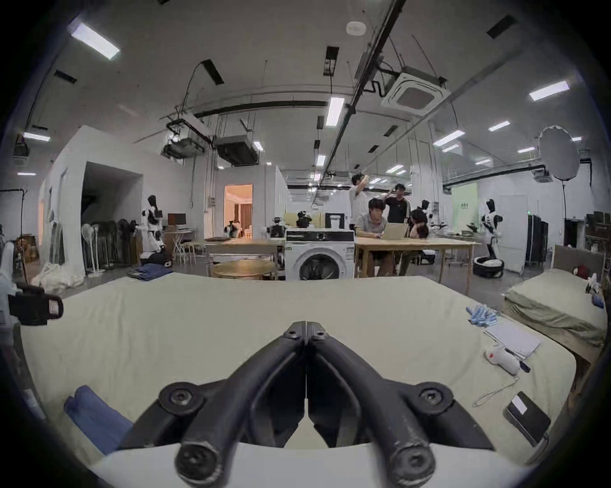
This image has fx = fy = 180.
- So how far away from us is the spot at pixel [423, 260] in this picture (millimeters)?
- Roughly 3781 millimeters
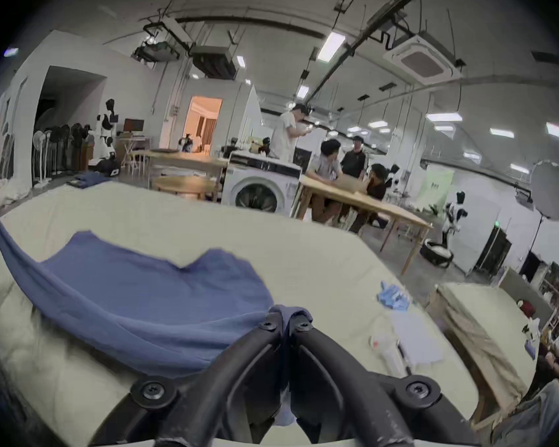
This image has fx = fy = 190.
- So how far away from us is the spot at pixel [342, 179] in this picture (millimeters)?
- Roughly 1801 millimeters
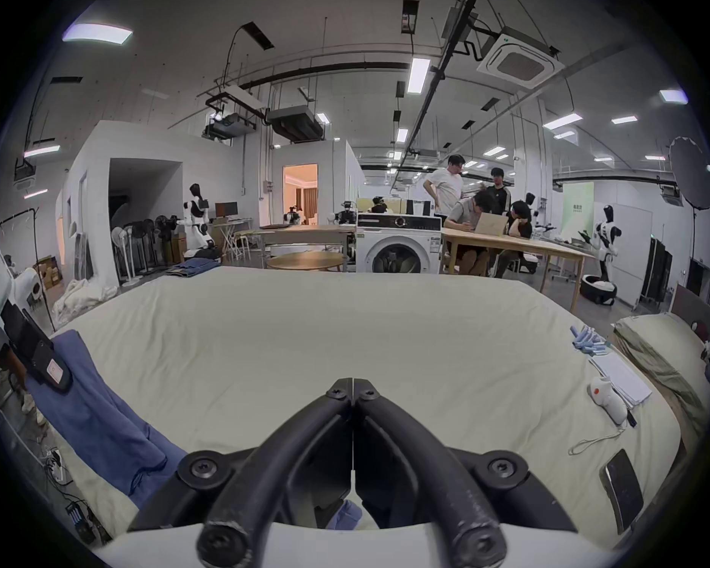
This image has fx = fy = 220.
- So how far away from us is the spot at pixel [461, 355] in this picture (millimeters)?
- Roughly 408 millimeters
